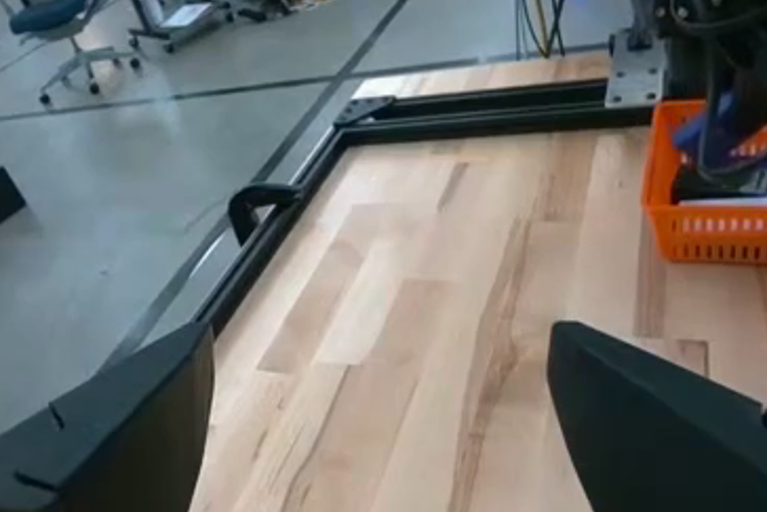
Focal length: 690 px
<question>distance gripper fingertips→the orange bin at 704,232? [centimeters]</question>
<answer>Distance is 42.7 centimeters.</answer>
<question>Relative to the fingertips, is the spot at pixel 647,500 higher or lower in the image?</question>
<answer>The spot at pixel 647,500 is lower in the image.</answer>
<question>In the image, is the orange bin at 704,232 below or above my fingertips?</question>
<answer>In the image, the orange bin at 704,232 is above the fingertips.</answer>
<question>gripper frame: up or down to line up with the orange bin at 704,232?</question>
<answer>It's down.</answer>
